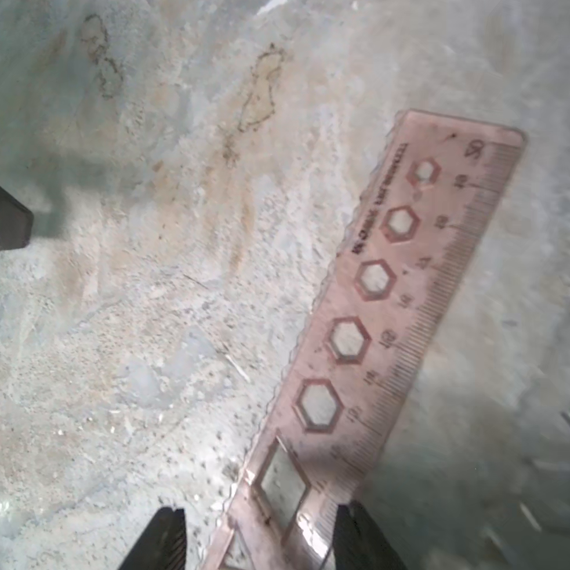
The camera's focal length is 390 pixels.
Query: If the gripper moves 1 centimeter in the direction it points, is it still short of the pink ruler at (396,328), or not? Yes or no?
Result: yes
Query: Is the pink ruler to the gripper's left or to its right? Answer in a sentence.
Result: It's right for the pink ruler.
Query: Need the vertical delta between the gripper's pointing axis and the pink ruler in tool coordinates. Tell me briefly.
Result: Looks like 3.8 centimeters up.
